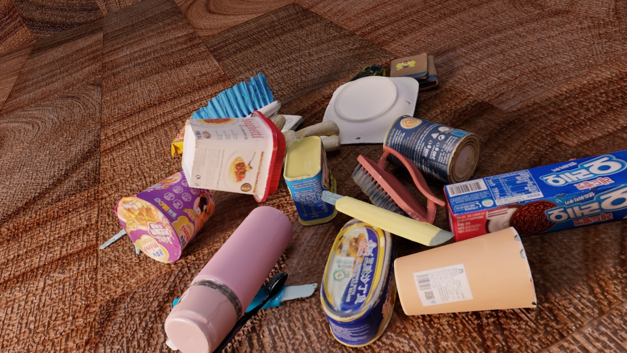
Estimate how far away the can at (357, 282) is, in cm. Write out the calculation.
Edge pixels: (376, 227), (346, 346)
Actual size across the view: about 13.6 cm
Size in the image = sqrt((376 - 346)^2 + (346 - 227)^2) = 123 px
Focal length: about 450 px
Distance = focal length * actual size / size in the image = 450 * 13.6 / 123 = 49.8 cm
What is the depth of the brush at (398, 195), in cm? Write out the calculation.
Edge pixels: (357, 158), (436, 211)
Actual size across the view: about 12.2 cm
Size in the image = sqrt((436 - 357)^2 + (211 - 158)^2) = 95 px
Distance = focal length * actual size / size in the image = 450 * 12.2 / 95 = 57.8 cm
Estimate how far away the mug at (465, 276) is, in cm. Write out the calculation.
Edge pixels: (399, 297), (529, 265)
Actual size across the view: about 13.5 cm
Size in the image = sqrt((529 - 399)^2 + (297 - 265)^2) = 134 px
Distance = focal length * actual size / size in the image = 450 * 13.5 / 134 = 45.3 cm
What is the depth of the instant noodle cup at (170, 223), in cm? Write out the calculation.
Edge pixels: (184, 173), (132, 242)
Actual size across the view: about 12.4 cm
Size in the image = sqrt((184 - 132)^2 + (242 - 173)^2) = 86 px
Distance = focal length * actual size / size in the image = 450 * 12.4 / 86 = 64.9 cm
